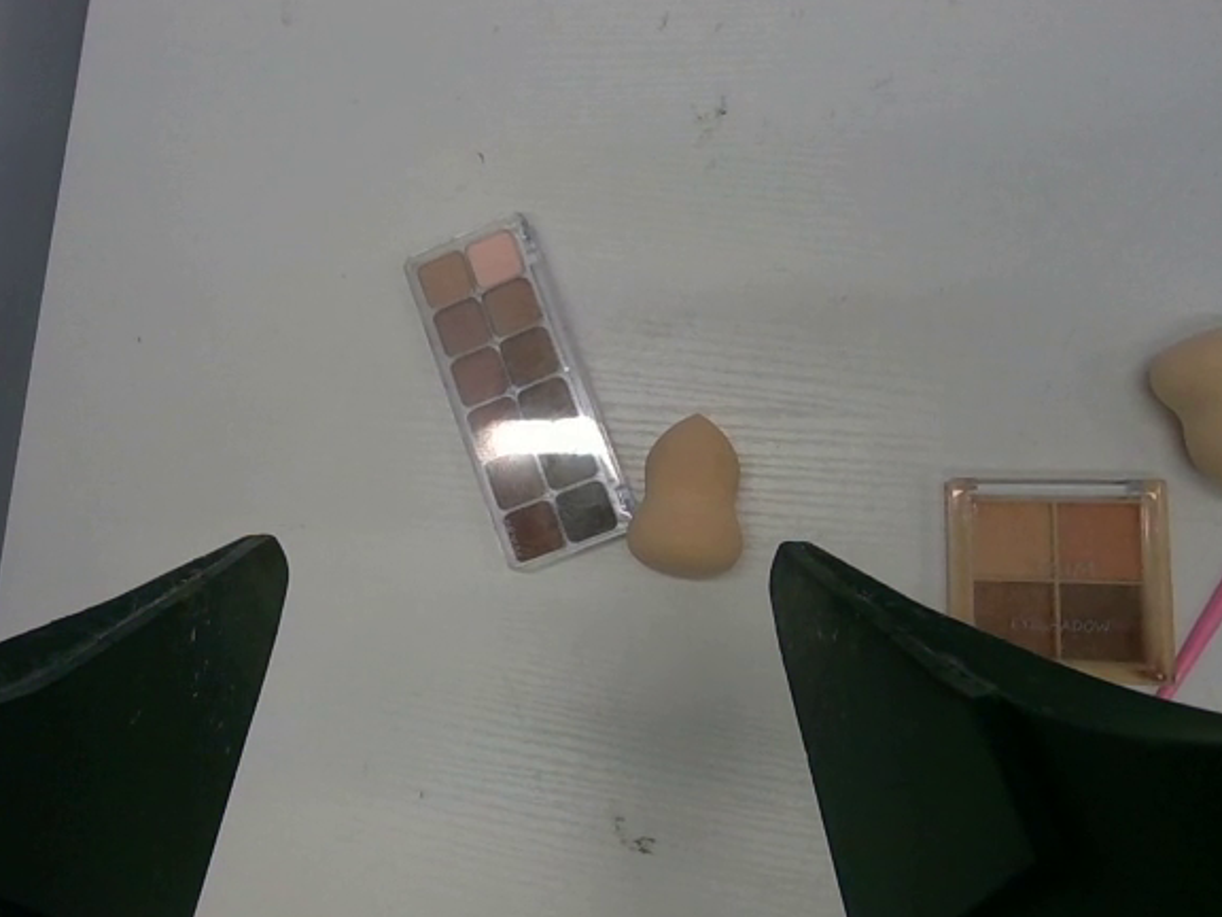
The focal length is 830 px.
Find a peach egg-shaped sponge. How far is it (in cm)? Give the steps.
Location: (686, 499)
Endpoints: (676, 575), (714, 425)
Span in pixels = sqrt((714 - 676)**2 + (575 - 425)**2) = 155 px
True span ~ 5.3 cm
Distance from the camera = focal length * true span / span in pixels = 830 * 5.3 / 155 = 28.4 cm
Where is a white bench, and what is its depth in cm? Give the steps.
Location: (841, 194)
Endpoints: (20, 447), (1178, 447)
Span in pixels = 1178 - 20 = 1158 px
True span ~ 45.0 cm
Distance from the camera = focal length * true span / span in pixels = 830 * 45.0 / 1158 = 32.3 cm
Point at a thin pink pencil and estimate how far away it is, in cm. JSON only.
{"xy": [1208, 614], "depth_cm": 26.8}
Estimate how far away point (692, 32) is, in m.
0.320
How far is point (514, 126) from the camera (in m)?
0.329
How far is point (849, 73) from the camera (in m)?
0.307
